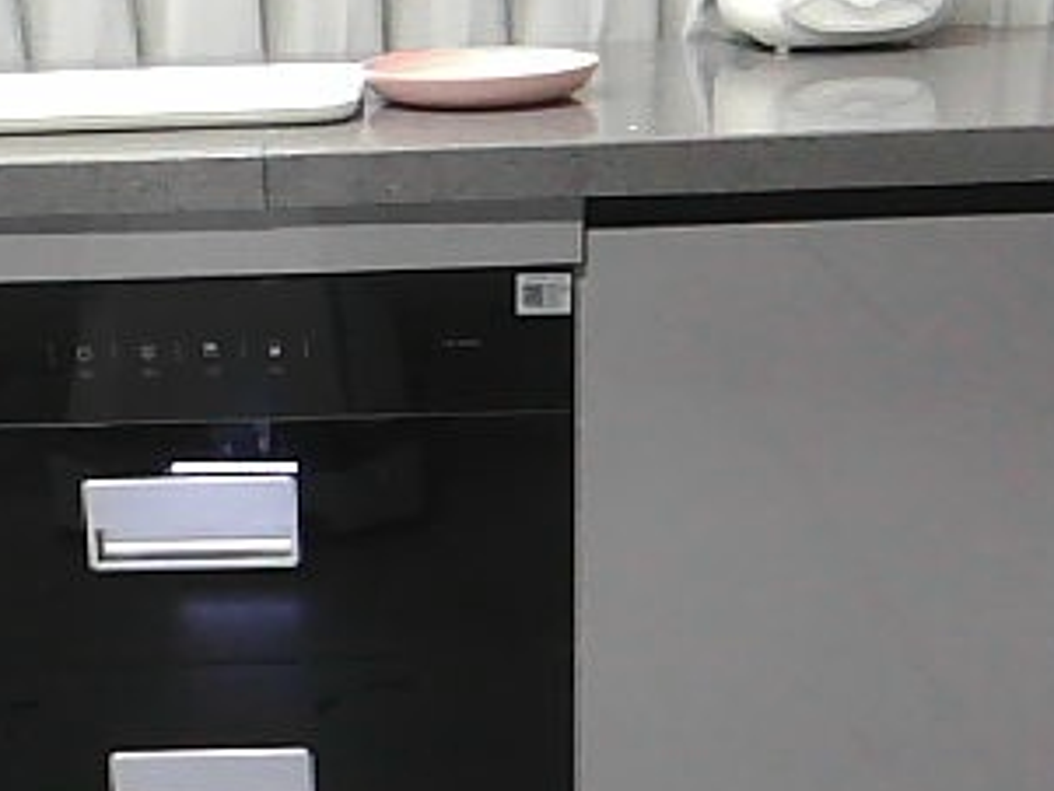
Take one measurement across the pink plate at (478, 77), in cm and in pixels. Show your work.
Physical size ≈ 17.8 cm
Edges: (369, 77), (586, 77)
Size in the image = 586 - 369 = 217 px
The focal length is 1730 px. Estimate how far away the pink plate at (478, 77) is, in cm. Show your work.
Distance from the camera = focal length · physical size / size in the image = 1730 · 17.8 / 217 = 141.9 cm
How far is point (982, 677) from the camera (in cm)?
135.8
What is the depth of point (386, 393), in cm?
129.1
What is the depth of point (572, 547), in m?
1.33
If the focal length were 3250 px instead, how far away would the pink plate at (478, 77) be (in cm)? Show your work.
Distance from the camera = focal length · physical size / size in the image = 3250 · 17.8 / 217 = 266.6 cm
